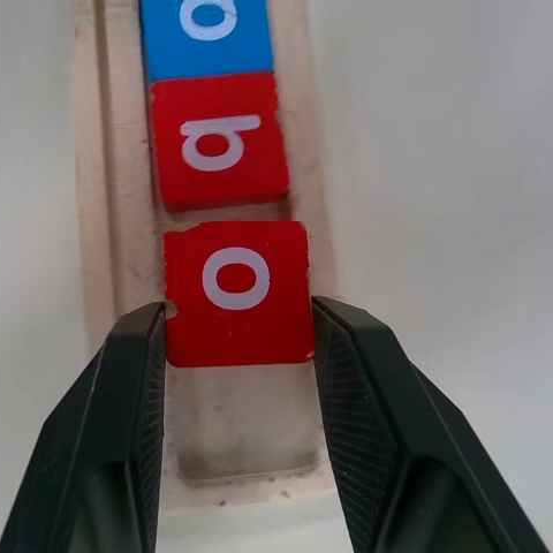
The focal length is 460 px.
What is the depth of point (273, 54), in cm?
11.6
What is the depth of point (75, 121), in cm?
11.8
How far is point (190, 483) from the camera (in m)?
0.106
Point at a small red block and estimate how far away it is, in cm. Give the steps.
Location: (236, 275)
Edges: (236, 221), (241, 365)
Apparent size = sqrt((241 - 236)**2 + (365 - 221)**2) = 144 px
Real size ~ 3.1 cm
Depth = focal length * real size / apparent size = 460 * 3.1 / 144 = 9.9 cm
